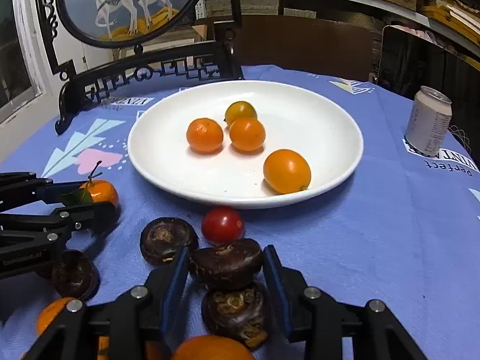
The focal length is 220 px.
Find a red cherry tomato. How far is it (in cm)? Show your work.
Location: (221, 225)
Opposite edges: (202, 231), (241, 218)
Span in pixels = sqrt((241 - 202)^2 + (231 - 218)^2) = 41 px
Actual span ≈ 2.9 cm
Depth = focal length * actual span / span in pixels = 220 * 2.9 / 41 = 15.6 cm
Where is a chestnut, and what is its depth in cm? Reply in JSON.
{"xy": [163, 235], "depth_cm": 14.6}
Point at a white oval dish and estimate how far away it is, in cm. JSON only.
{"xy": [300, 121], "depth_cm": 27.2}
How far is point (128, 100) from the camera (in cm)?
40.8
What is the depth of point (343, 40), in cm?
71.1
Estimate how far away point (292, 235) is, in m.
0.162
